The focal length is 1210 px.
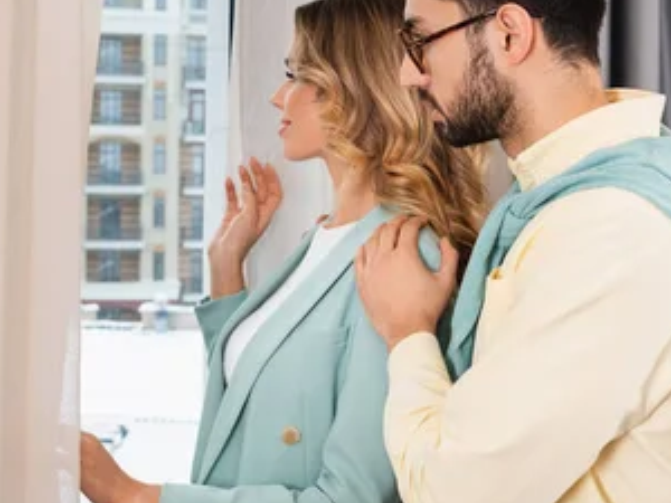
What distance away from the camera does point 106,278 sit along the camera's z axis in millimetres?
1927

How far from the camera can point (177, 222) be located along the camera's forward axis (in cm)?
194

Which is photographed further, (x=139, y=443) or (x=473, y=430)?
(x=139, y=443)

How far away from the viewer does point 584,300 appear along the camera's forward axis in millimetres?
1060

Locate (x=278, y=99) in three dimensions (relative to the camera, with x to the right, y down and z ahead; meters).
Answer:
(-0.07, -0.19, 1.50)

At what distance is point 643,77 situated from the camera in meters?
1.71

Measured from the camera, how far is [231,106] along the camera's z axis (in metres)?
1.58

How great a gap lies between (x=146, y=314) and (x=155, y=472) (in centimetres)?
28

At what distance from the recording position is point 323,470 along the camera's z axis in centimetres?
134

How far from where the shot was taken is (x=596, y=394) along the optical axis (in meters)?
1.06

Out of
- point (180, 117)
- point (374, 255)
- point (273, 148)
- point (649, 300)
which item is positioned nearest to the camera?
point (649, 300)

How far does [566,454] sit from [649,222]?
0.22 metres

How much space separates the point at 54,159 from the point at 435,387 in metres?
0.47

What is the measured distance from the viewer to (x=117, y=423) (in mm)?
2019

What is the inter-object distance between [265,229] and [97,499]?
1.47 ft

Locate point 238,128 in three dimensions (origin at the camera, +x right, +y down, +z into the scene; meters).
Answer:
(-0.13, -0.16, 1.59)

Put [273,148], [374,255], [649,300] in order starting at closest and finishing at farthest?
[649,300] → [374,255] → [273,148]

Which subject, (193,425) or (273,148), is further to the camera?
(193,425)

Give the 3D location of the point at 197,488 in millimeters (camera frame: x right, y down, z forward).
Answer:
(-154, 265, 1357)

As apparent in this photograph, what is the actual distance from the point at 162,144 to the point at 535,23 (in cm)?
84

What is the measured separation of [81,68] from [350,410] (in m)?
0.47

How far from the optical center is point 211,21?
6.06ft
